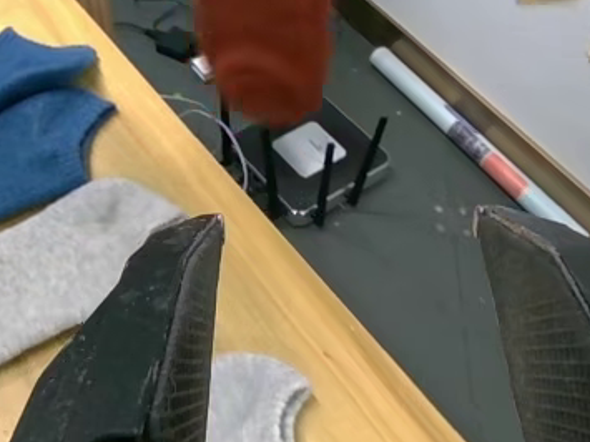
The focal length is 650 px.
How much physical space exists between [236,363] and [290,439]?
0.04 meters

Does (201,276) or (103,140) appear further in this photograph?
(103,140)

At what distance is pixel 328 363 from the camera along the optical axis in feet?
1.09

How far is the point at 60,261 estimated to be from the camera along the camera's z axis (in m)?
0.36

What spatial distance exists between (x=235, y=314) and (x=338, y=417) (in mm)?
74

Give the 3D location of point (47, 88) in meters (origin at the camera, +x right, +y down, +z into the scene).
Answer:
(-0.172, -0.092, 0.440)

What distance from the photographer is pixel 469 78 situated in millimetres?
1292

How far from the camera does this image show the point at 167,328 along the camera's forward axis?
2.76 inches

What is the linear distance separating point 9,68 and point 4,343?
0.679ft

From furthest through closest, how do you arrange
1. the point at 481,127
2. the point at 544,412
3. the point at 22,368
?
the point at 481,127 > the point at 22,368 > the point at 544,412

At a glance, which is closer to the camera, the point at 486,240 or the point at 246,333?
the point at 486,240

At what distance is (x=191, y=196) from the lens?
39.3 centimetres

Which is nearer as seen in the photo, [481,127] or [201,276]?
[201,276]

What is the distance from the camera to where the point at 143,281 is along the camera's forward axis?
0.253 ft

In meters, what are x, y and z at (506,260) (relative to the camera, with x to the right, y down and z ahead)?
(0.031, 0.006, 0.094)

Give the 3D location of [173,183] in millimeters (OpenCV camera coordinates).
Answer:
(-75, -23, 399)

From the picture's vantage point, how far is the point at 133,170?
40.5 centimetres

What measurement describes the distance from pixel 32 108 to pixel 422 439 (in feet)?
1.03

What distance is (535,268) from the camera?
0.08 metres

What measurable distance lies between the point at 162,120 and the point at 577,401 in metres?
0.39

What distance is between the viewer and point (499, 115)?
48.94 inches

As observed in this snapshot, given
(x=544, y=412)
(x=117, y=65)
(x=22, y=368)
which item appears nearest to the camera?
(x=544, y=412)

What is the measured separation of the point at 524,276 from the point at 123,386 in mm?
53
